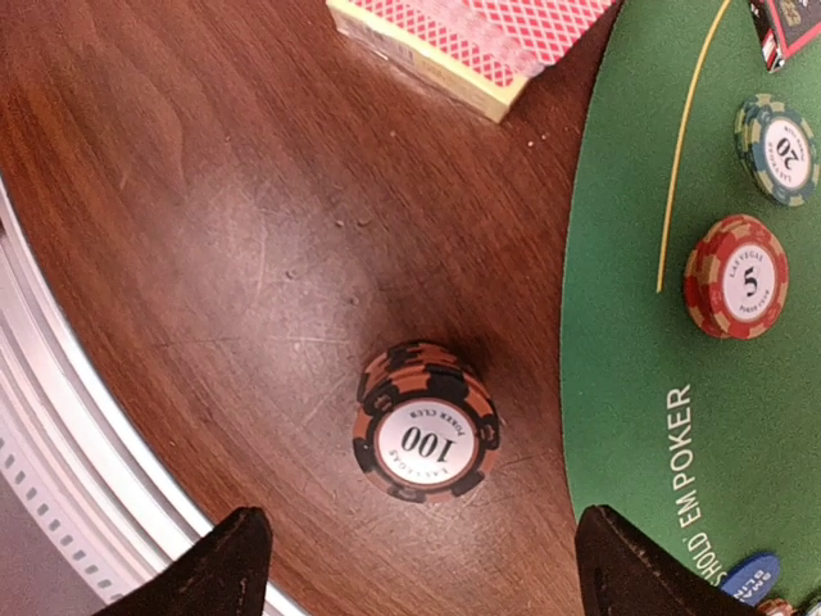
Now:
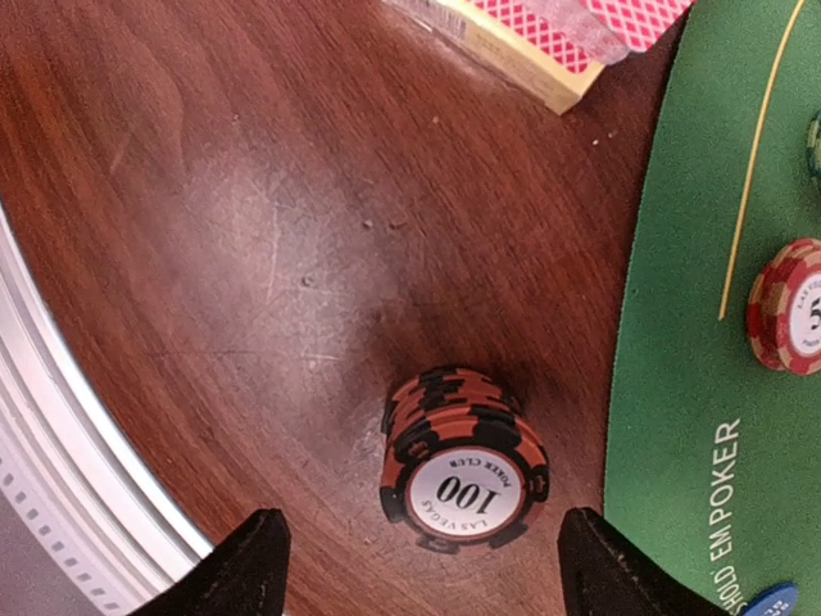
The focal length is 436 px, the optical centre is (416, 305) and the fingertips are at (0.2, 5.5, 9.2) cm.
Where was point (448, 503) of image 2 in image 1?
[412, 452]
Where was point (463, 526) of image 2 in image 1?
[427, 475]
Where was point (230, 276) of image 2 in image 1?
[225, 273]
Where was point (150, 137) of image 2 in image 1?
[154, 157]
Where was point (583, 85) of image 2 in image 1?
[509, 96]
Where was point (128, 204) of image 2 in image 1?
[136, 215]
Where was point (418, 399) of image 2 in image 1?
[385, 366]
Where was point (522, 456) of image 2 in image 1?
[472, 406]
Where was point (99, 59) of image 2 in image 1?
[106, 89]
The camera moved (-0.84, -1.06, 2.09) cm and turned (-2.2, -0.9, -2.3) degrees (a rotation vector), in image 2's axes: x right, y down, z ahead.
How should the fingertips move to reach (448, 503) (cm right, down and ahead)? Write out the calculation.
Match in image 1: (412, 452)
Lens distortion: too large to triangulate
Estimated depth: about 9.1 cm
Right of the camera: about 0.7 cm
Down from the camera: about 4.5 cm
Offset = (right, down, depth) - fingertips = (0.7, 4.5, 9.1) - (0.2, 5.5, 9.2) = (0.5, -1.0, -0.1) cm
If I closed now, would that point be between the fingertips? yes
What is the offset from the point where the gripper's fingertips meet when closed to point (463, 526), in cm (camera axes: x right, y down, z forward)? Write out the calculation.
Match in image 1: (427, 475)
Lens distortion: too large to triangulate
Estimated depth: about 9.2 cm
Right of the camera: about 1.1 cm
Down from the camera: about 5.1 cm
Offset = (right, down, depth) - fingertips = (1.1, 5.1, 9.2) - (0.2, 5.5, 9.2) = (0.9, -0.4, 0.0) cm
If I closed now, would that point be between the fingertips? yes
